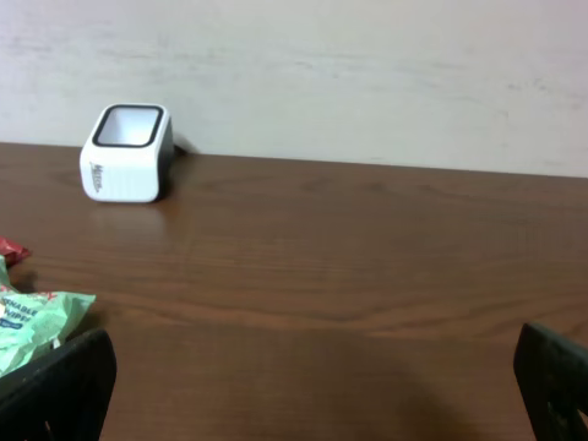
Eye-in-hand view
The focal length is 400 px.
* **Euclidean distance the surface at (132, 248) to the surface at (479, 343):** 33.1 cm
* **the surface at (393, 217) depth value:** 47.5 cm
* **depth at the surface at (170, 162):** 54.2 cm
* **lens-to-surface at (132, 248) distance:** 40.5 cm
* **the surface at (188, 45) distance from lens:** 53.3 cm
